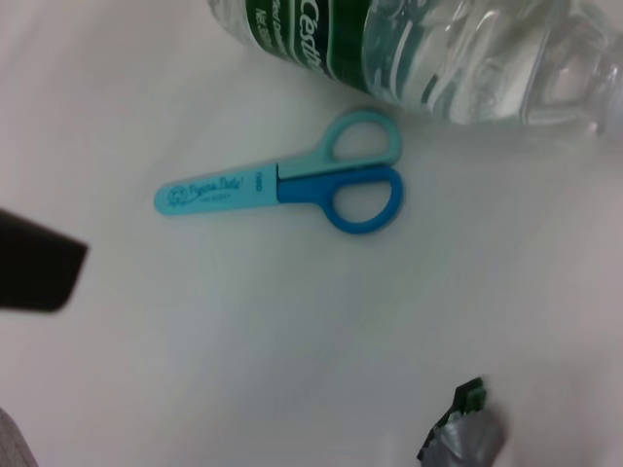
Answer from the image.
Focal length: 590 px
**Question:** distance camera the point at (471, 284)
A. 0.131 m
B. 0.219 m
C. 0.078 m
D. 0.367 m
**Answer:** B. 0.219 m

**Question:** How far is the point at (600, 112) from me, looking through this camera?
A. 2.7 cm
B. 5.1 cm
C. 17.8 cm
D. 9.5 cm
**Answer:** C. 17.8 cm

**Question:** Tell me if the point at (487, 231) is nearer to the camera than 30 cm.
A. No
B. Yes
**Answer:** B. Yes

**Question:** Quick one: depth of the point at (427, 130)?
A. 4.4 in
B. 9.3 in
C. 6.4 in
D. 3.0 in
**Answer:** B. 9.3 in

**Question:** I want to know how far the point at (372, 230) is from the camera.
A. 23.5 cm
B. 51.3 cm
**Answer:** A. 23.5 cm

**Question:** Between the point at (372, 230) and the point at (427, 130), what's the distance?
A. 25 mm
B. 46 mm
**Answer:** B. 46 mm

